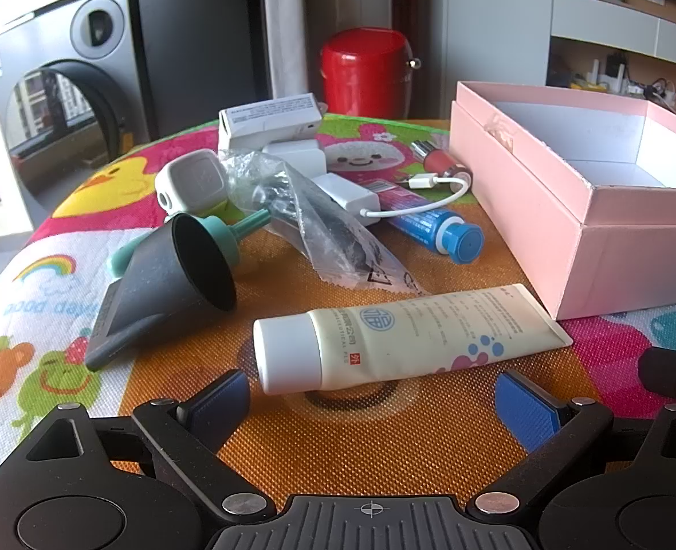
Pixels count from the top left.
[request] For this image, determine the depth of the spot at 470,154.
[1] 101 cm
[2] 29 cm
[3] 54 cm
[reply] [2] 29 cm
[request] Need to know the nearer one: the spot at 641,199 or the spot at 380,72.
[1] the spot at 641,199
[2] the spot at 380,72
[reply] [1] the spot at 641,199
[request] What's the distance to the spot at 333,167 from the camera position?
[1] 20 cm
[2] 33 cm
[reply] [2] 33 cm
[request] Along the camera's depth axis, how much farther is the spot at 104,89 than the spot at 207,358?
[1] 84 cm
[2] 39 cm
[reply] [1] 84 cm
